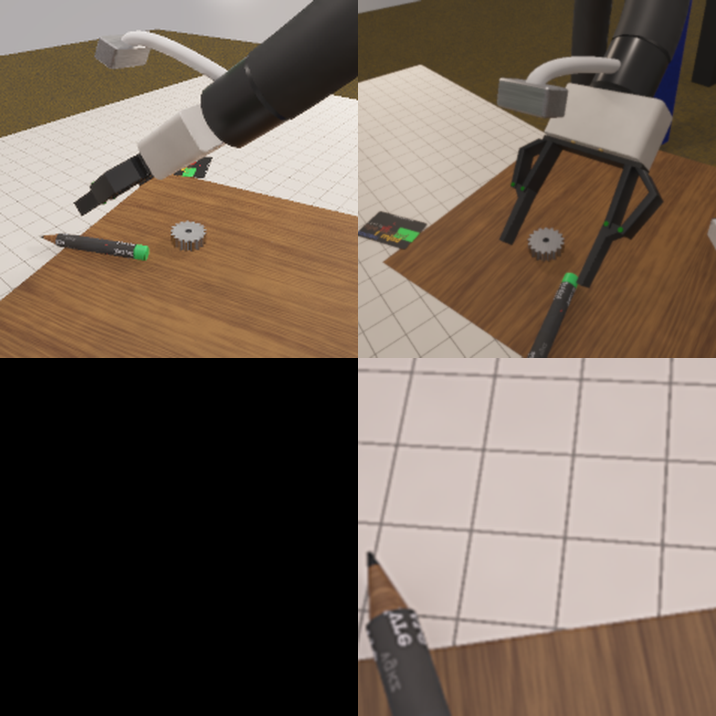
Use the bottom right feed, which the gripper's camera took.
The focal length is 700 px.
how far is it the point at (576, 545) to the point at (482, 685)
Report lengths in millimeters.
60 mm.
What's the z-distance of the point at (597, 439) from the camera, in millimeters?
272 mm.
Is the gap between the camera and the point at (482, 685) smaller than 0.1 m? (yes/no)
No.
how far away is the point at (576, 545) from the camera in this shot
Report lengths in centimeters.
25.3 cm.
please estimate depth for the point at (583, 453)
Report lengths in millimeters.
269 mm.
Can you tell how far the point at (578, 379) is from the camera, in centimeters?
28.4 cm.
